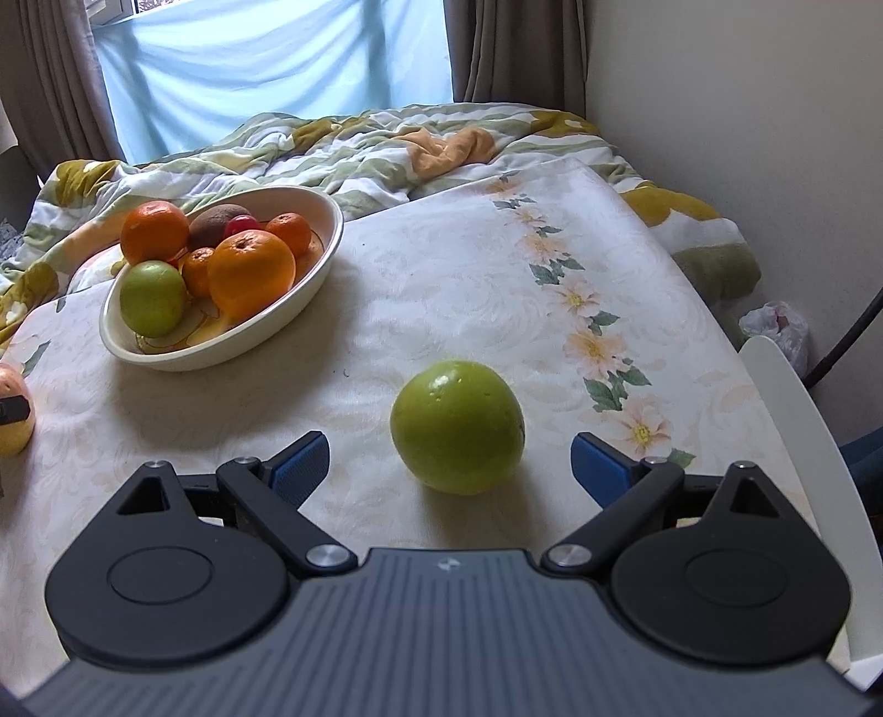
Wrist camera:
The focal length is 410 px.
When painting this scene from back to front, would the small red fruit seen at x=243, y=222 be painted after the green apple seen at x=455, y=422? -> no
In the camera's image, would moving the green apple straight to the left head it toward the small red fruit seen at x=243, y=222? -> yes
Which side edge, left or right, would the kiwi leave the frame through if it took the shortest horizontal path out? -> left
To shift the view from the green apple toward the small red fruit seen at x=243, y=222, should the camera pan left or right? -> left
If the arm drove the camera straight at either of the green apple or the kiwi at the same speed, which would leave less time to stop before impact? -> the green apple
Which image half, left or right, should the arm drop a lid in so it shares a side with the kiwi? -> left
